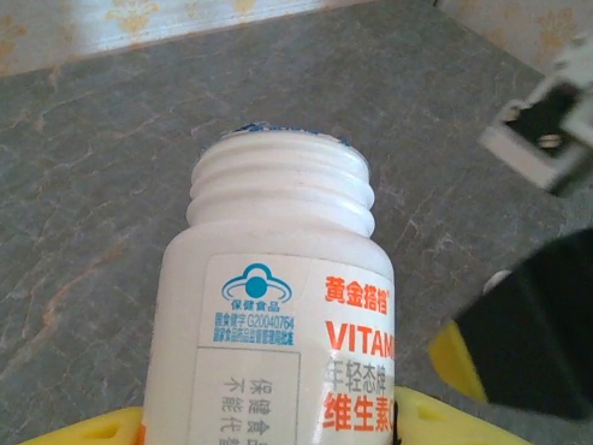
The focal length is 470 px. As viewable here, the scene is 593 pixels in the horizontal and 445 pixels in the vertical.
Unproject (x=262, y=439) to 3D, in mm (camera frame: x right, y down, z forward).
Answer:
(-4, 29, 61)

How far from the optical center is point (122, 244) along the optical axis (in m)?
0.345

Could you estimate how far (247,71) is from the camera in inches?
20.88

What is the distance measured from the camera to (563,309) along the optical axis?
18.0 centimetres

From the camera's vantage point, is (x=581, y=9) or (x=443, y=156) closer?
(x=443, y=156)

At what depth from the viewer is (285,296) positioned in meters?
0.066

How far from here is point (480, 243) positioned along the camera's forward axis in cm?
41.9

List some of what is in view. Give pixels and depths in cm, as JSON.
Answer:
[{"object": "white vitamin bottle", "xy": [277, 320], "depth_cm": 6.5}]

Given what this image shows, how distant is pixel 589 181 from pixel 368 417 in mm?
536

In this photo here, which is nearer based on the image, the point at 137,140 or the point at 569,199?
the point at 137,140

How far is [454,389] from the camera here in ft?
1.052

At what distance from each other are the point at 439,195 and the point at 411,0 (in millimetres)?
422

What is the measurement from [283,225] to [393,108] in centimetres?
49.0

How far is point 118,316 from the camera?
30.5 centimetres

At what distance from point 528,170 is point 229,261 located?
17.0 cm

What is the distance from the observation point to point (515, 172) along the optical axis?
0.498 metres

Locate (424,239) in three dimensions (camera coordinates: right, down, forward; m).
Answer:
(0.107, 0.015, 0.409)

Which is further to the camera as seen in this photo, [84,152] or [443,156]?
[443,156]
